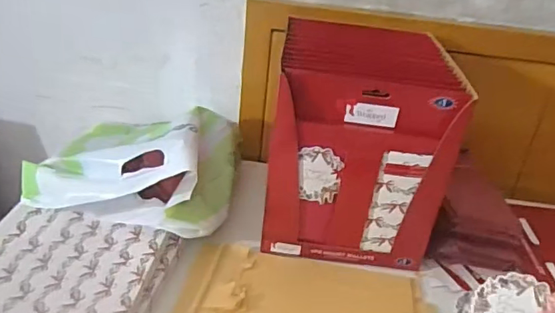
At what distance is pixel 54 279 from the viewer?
1.698ft

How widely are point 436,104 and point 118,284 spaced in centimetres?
38.3

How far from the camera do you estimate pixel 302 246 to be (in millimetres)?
616

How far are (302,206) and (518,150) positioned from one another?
0.420 metres

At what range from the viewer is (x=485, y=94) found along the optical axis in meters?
0.761

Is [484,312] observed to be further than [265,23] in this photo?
No

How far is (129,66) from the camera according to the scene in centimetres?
80.4

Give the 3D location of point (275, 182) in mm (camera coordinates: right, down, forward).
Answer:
(-3, 30, 576)

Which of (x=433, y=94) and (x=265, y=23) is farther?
(x=265, y=23)

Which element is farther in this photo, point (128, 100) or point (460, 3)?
point (128, 100)

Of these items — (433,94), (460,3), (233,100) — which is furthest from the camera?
(233,100)

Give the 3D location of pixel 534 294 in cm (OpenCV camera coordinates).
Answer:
(21.9, 11.7, 42.1)

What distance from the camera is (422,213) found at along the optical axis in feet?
1.887

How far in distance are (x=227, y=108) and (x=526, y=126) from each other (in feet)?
1.536

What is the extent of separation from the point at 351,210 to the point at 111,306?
0.281 m

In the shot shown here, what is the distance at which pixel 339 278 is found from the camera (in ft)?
1.945

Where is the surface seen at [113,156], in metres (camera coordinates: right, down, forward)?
(-0.209, 0.000, 0.632)

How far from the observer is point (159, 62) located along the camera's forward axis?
79.7 cm

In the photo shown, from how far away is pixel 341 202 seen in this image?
1.892 ft

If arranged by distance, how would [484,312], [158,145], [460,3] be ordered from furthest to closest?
[460,3] → [158,145] → [484,312]

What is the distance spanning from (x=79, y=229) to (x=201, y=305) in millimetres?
179

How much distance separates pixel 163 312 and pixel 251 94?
0.371 metres

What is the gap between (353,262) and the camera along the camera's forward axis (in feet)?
2.044
